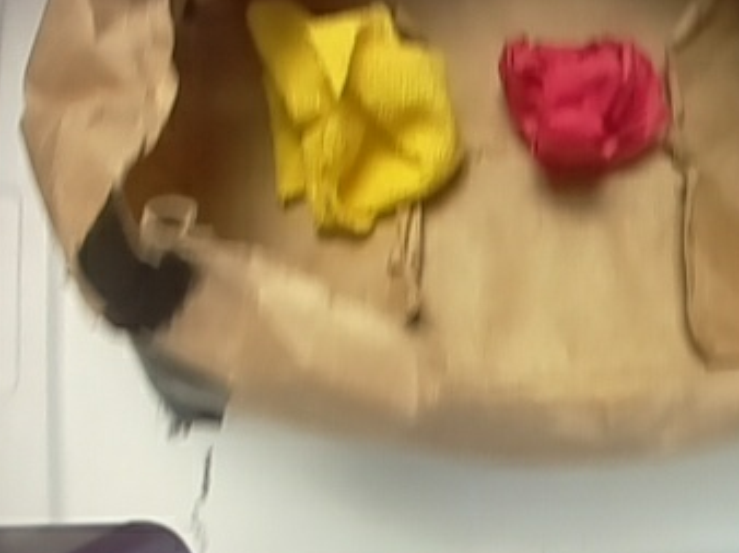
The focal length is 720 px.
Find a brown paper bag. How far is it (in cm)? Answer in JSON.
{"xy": [512, 405], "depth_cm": 13.6}
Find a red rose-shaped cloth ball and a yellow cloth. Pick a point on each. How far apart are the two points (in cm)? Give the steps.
Red rose-shaped cloth ball: pixel (582, 103), depth ≈ 23.8 cm
Yellow cloth: pixel (355, 110), depth ≈ 24.0 cm
Difference across the image ≈ 7.6 cm
Depth difference = 24.0 - 23.8 = 0.2 cm
Straight-line distance = sqrt(difference across the image^2 + depth difference^2) = sqrt(7.6^2 + 0.2^2) = 7.6 cm
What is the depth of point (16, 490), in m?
0.261
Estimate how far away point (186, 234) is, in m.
0.146
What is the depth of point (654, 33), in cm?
28.0
